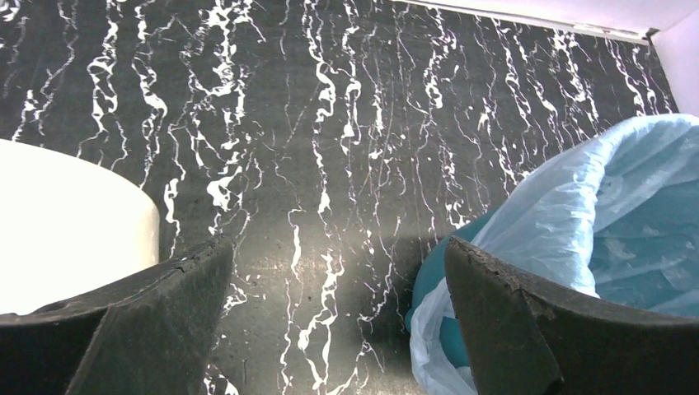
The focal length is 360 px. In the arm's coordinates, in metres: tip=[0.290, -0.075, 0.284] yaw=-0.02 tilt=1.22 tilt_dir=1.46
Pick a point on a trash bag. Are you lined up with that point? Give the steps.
Trash bag: at (612, 242)
Where the gripper would land, going straight down: (276, 292)
Offset right in the picture ≈ 0.315 m
Offset up in the picture ≈ 0.045 m
Picture right, in the arm's axes = (cos(yaw), sin(yaw)) = (cos(-0.02), sin(-0.02)) = (1.000, -0.020)
Picture up, in the arm's axes = (-sin(yaw), cos(yaw)) = (0.020, 1.000)
Move = offset right × picture right + offset up × picture up = 0.315 × (1.000, -0.020) + 0.045 × (0.020, 1.000) = (0.316, 0.039) m
Target = tip + move = (0.290, -0.075) + (0.316, 0.039) = (0.606, -0.036) m
Distance to move = √(0.316² + 0.039²) = 0.318 m
Lined up (within 0.02 m)? 0.318 ≥ 0.02, so no
